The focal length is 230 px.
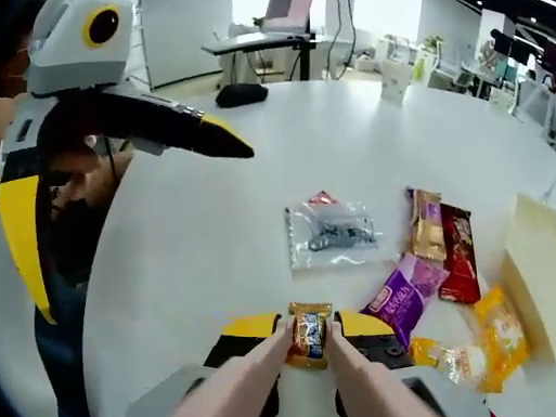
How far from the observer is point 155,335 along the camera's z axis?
4.99 inches

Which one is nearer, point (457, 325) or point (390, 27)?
point (457, 325)

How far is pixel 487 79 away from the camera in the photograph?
6.130ft

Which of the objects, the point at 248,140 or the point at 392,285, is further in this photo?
the point at 248,140

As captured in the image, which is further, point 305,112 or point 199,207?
point 305,112

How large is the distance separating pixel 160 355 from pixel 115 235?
5.24 inches

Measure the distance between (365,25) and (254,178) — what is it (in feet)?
15.796

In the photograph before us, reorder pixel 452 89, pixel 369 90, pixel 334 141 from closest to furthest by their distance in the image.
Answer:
pixel 334 141
pixel 369 90
pixel 452 89

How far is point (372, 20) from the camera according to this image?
3015mm

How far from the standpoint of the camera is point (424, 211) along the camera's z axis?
16.4 centimetres

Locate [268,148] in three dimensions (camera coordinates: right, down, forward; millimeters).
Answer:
(-13, -72, 272)

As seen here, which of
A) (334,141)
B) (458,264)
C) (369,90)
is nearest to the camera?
(458,264)

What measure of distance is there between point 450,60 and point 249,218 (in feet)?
12.235

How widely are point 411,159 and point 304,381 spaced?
26.5cm

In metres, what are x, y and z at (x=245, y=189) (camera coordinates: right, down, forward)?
(-0.032, -0.019, 0.223)

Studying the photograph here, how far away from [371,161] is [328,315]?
0.184 metres

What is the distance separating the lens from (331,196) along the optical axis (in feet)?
0.685

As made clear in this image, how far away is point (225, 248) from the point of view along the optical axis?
0.176 meters

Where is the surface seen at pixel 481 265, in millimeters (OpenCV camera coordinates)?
(176, 52, 137)

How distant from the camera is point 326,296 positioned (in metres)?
0.143

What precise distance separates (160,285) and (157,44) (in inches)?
174.58

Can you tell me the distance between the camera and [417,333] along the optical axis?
11.4cm

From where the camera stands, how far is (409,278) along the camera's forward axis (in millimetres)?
126
